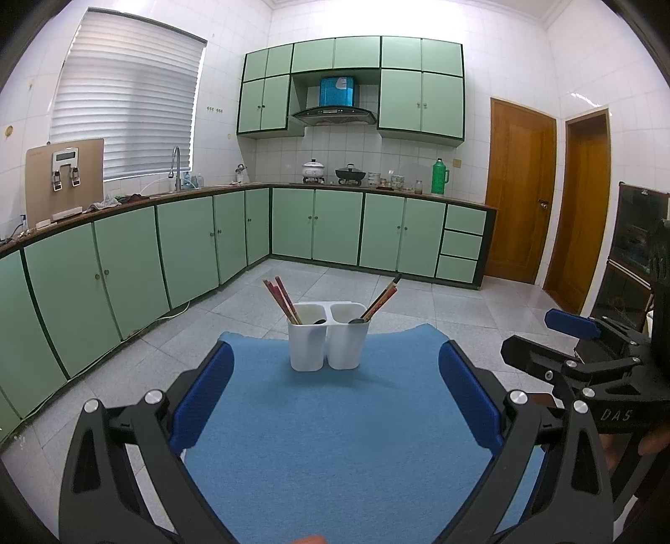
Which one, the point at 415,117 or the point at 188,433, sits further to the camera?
the point at 415,117

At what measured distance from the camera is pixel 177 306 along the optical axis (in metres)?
1.49

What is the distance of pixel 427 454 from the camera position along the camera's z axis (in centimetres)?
31.0

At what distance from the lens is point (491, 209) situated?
1920mm

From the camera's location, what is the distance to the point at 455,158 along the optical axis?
2338mm

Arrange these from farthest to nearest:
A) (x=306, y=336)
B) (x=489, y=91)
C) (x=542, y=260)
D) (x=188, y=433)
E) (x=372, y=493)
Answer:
(x=542, y=260), (x=489, y=91), (x=306, y=336), (x=372, y=493), (x=188, y=433)

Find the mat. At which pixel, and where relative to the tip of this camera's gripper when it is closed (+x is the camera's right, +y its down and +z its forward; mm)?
(335, 439), offset (-2, 224, 213)

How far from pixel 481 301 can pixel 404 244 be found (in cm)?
87.3

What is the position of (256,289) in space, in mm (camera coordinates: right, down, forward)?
(-644, 119, 1982)

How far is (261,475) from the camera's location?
269mm

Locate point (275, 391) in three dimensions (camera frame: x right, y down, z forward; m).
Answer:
(-0.113, 0.216, 0.434)

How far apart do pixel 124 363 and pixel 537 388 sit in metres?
2.26

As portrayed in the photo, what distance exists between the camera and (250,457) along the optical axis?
0.29m

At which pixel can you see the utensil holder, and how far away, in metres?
[333, 343], 0.476 metres

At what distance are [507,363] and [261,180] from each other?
331.9 cm

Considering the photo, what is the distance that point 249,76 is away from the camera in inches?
84.46

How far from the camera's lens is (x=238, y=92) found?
2.22 meters

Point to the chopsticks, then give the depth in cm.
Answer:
(282, 299), 40.0 cm

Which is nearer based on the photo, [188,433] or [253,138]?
[188,433]

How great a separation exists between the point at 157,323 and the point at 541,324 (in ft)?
9.48
